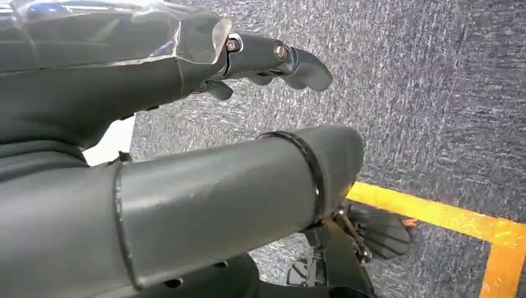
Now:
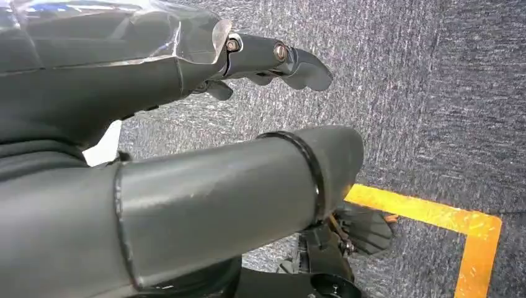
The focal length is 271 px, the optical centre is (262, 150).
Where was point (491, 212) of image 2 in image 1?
[520, 219]
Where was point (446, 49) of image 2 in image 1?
[474, 45]
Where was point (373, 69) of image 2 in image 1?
[393, 66]
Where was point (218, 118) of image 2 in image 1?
[231, 115]
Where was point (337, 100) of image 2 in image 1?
[354, 98]
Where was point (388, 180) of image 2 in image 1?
[407, 182]
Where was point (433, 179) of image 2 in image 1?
[456, 183]
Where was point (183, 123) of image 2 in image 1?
[196, 120]
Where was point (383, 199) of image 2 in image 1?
[401, 202]
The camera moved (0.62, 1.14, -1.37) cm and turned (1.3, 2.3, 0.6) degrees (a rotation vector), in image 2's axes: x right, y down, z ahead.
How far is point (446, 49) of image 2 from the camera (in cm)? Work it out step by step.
In image 1: (474, 45)
Lens distortion: small
Corrected for the turn = (474, 45) rotated by (-1.3, -2.3, -0.6) degrees = (454, 53)
Parallax in x = 454 - 446 = 8 px, too small to triangulate
Depth: about 51.9 cm
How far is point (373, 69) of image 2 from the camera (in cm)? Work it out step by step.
In image 1: (393, 66)
Lens distortion: small
Corrected for the turn = (393, 66) rotated by (-1.3, -2.3, -0.6) degrees = (378, 73)
Parallax in x = 378 - 373 = 5 px, too small to triangulate
Depth: about 59.0 cm
